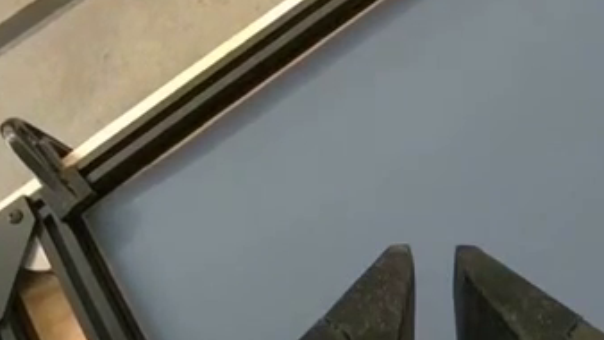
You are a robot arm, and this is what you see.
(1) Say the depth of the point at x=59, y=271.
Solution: 14.1 in
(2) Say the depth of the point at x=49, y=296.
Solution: 14.6 in
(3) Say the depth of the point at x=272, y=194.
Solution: 14.0 in
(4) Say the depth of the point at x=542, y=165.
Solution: 12.2 in
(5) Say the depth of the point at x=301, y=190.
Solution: 13.8 in
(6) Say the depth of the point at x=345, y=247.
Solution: 13.0 in
